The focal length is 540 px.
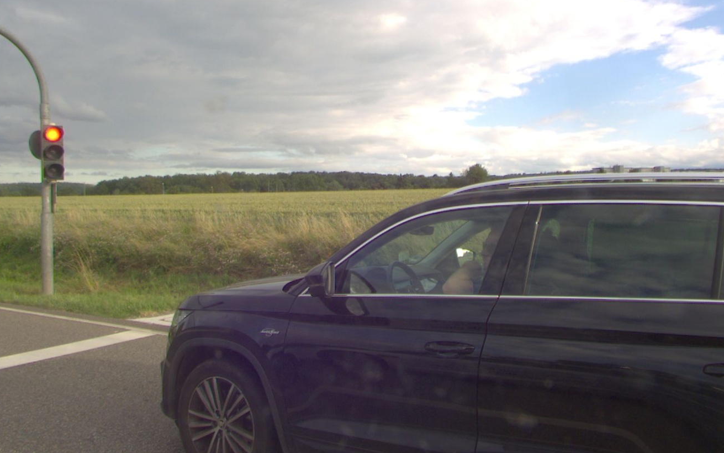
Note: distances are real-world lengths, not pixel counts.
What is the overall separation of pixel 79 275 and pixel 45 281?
4.00 feet

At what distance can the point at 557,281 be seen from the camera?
7.56 ft

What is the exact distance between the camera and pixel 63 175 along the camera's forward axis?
37.0 feet

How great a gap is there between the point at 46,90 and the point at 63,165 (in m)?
1.58

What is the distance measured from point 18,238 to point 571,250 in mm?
20700

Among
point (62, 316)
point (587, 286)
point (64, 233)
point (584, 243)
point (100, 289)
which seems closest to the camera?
point (584, 243)

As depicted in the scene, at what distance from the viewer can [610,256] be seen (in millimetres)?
2302

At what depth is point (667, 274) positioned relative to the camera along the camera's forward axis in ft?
7.27

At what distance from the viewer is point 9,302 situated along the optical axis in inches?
395

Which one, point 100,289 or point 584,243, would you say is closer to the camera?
point 584,243

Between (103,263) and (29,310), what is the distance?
614 cm

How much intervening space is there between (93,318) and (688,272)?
8223 millimetres

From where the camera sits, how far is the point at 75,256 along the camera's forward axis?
625 inches

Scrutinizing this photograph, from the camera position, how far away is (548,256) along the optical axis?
2189 millimetres

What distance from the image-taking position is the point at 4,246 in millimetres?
18486

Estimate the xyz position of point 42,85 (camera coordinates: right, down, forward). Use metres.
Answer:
(-6.77, -2.87, 11.21)

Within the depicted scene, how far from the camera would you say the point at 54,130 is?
11.1 meters

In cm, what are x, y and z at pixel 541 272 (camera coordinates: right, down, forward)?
(76, 19, 233)

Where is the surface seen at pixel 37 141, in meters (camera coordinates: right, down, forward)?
(-6.87, -1.73, 11.25)

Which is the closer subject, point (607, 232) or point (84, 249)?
point (607, 232)

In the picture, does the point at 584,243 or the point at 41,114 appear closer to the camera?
the point at 584,243

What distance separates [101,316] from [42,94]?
555 cm

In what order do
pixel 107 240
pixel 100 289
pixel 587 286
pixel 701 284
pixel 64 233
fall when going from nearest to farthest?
pixel 701 284
pixel 587 286
pixel 100 289
pixel 107 240
pixel 64 233
